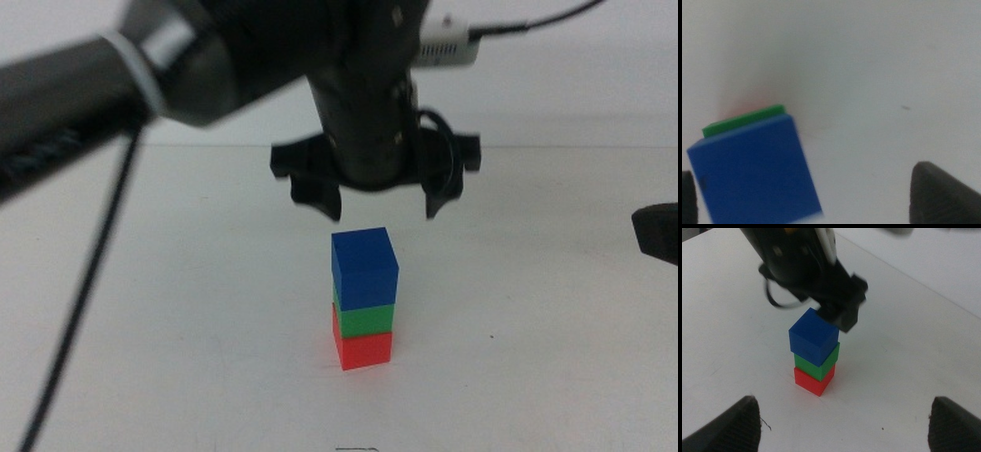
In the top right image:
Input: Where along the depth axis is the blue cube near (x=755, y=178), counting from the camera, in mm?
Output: Close to 191 millimetres.
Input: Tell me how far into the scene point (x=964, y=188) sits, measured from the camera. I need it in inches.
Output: 3.9 inches.
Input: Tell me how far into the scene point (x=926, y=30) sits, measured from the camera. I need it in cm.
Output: 33.2 centimetres.
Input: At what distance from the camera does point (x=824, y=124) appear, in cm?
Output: 31.6 centimetres or so.
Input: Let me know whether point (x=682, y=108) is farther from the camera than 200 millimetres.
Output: yep
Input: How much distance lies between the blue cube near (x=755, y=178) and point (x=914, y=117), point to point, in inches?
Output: roughly 7.3 inches
